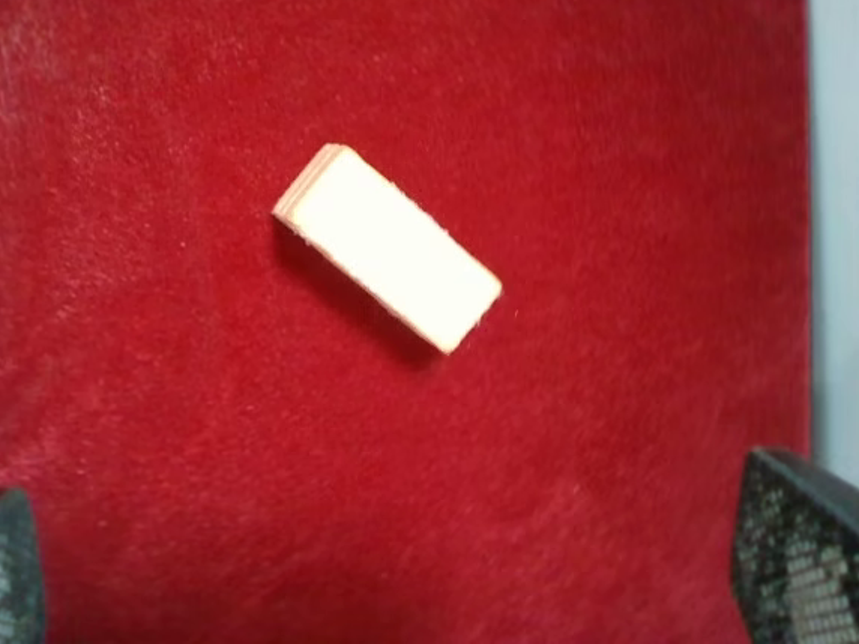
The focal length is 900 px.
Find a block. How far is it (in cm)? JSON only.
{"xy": [343, 207], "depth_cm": 25.1}
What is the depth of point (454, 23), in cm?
28.4
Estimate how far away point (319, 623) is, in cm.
30.7
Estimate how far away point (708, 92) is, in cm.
30.7
